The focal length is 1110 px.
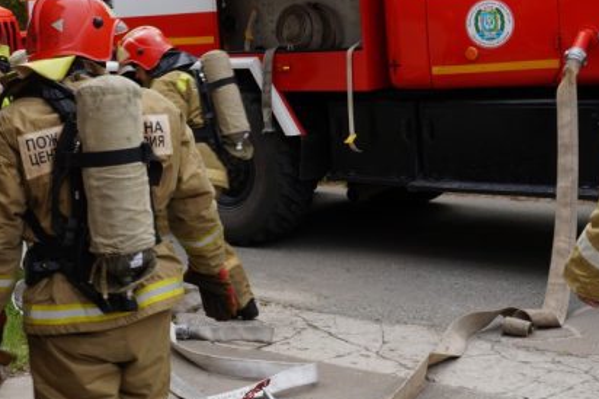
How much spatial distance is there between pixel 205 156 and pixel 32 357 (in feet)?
11.3

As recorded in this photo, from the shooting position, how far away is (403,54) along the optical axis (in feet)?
22.6

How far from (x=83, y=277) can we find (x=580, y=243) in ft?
4.52

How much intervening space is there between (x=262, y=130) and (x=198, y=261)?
4.19 m

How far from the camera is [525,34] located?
21.2 feet

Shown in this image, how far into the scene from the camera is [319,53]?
7.26 meters

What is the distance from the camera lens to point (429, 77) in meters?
6.83

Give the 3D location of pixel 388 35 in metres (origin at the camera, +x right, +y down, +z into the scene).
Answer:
(0.55, -1.02, 6.95)

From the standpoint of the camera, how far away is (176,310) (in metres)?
6.06

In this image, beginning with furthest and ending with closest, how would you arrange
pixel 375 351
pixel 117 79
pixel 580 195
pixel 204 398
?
pixel 580 195, pixel 375 351, pixel 204 398, pixel 117 79

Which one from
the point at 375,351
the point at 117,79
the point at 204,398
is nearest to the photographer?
the point at 117,79

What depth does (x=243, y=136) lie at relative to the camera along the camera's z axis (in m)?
6.57

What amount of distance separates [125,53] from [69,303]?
10.6 feet

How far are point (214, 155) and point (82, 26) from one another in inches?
132

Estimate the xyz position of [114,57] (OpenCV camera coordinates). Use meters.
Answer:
(-1.04, -0.79, 6.10)

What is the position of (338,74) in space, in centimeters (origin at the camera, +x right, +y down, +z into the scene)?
(24, -80, 718)

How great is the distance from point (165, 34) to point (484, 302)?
3.12 meters

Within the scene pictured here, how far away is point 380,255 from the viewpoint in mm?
7506

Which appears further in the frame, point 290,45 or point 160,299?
point 290,45

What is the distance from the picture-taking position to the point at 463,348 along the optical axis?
5.25 meters

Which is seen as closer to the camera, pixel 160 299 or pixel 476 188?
pixel 160 299

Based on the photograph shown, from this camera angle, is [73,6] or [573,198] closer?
[73,6]

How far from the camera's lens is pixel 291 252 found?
25.2 feet
